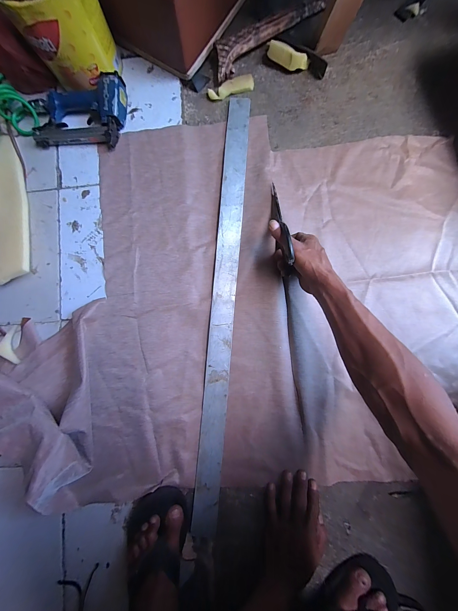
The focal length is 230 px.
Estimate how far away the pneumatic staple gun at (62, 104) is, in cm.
51.4
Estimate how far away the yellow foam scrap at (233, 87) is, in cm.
52.7
